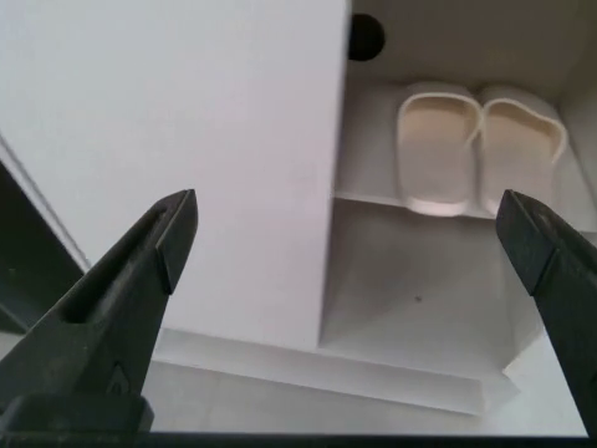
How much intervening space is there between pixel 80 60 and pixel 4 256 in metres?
0.46

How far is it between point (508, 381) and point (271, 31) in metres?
0.52

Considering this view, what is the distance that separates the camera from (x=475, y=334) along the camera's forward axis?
566mm

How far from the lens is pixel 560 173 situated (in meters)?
0.44

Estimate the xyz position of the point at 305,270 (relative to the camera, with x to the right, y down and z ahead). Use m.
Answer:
(0.008, 0.049, 0.430)

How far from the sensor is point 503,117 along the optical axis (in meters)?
0.48

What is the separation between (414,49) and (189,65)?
36.0 cm

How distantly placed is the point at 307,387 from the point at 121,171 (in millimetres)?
502

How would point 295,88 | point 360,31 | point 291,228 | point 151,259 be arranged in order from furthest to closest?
1. point 360,31
2. point 291,228
3. point 295,88
4. point 151,259

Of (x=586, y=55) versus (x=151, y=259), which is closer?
(x=151, y=259)

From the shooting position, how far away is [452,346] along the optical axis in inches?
22.01

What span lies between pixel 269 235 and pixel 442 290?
0.34 meters

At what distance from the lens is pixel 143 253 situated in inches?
3.82

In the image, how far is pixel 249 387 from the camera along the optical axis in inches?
27.79

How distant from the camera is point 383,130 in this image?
50.3 cm

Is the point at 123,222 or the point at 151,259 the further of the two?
the point at 123,222

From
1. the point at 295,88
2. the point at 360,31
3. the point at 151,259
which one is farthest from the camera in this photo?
the point at 360,31

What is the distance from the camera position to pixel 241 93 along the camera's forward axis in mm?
287

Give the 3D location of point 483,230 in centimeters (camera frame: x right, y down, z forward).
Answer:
(31.7, 1.1, 67.7)

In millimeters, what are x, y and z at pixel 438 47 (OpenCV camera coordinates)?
(183, -231, 517)

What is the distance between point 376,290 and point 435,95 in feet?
0.98

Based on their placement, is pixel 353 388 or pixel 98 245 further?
pixel 353 388

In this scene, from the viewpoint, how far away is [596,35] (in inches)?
17.67
